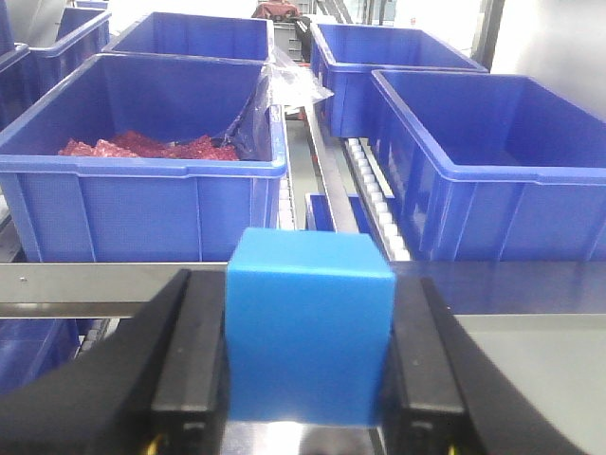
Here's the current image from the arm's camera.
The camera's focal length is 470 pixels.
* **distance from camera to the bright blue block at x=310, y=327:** 0.096 m
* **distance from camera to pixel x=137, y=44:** 1.115 m
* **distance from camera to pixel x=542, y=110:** 0.931 m
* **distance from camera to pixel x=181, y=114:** 0.952 m
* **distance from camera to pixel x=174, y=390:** 0.080 m
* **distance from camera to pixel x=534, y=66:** 1.153 m
